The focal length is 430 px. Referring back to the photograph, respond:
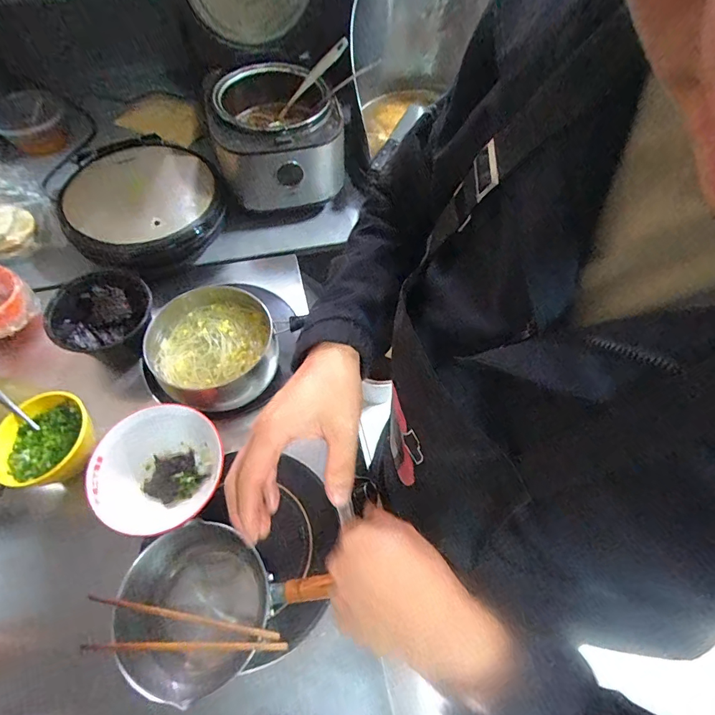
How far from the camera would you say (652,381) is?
0.183m

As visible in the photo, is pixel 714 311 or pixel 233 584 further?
pixel 233 584

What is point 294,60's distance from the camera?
843 millimetres

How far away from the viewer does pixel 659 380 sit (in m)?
0.180

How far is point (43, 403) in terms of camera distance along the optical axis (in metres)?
0.616

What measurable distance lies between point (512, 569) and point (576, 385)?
145 millimetres

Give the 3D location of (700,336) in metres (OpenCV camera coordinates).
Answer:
(0.135, -0.008, 0.167)

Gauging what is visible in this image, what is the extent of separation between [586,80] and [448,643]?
1.063ft

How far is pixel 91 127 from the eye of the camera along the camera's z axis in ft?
3.445

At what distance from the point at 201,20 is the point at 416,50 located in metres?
0.444

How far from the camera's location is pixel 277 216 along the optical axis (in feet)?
2.840

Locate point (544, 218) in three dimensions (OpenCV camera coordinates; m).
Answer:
(0.097, -0.072, 0.221)

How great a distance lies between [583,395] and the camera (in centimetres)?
21.1

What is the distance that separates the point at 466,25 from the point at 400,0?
0.130 meters

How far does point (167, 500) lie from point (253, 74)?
2.666ft

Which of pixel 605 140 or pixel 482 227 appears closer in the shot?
pixel 605 140

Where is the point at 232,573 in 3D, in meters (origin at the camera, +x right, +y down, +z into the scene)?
(-0.175, 0.304, 0.598)

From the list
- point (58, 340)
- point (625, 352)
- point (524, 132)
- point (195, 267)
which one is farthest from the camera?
point (195, 267)

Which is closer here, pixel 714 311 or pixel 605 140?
pixel 714 311

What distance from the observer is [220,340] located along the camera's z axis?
71.3 centimetres

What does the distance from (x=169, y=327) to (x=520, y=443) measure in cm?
62.5

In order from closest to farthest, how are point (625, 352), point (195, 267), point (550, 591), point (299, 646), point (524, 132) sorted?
point (625, 352)
point (524, 132)
point (550, 591)
point (299, 646)
point (195, 267)

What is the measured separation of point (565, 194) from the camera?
0.211 m
